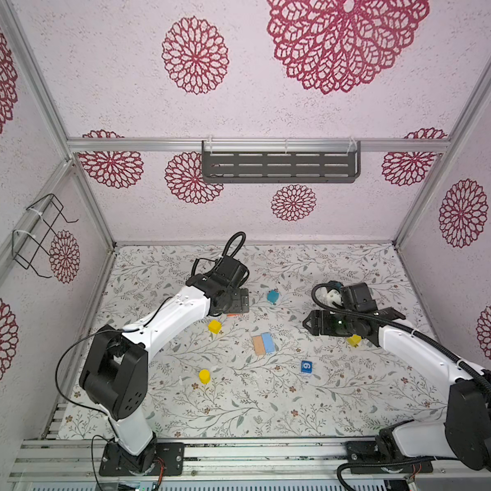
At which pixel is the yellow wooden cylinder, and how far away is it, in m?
(204, 376), 0.868 m
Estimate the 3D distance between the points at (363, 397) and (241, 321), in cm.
42.3
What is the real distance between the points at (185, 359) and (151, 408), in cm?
16.1
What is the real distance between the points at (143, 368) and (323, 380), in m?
0.592
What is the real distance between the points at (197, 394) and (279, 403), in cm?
23.3
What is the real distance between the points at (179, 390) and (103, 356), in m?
0.452
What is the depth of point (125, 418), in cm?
48.8
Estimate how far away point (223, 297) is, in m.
0.649
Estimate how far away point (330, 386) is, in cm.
87.8
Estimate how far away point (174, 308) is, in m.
0.555
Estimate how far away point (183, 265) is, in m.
1.171
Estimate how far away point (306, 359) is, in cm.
92.4
